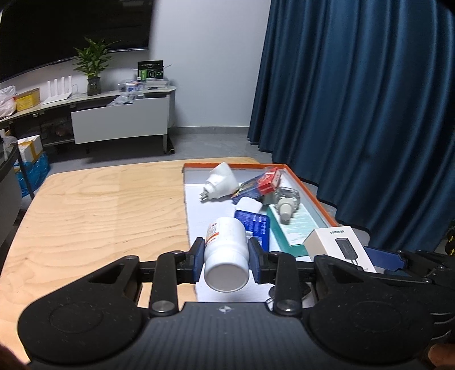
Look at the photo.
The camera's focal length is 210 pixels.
Which direction, right or left, would a camera pan that heads toward the teal box located at 296,228? Answer in JSON.
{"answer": "right"}
Does the white pill bottle located at 226,253 fail to be farther from the camera than the white plug? Answer in JSON.
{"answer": "yes"}
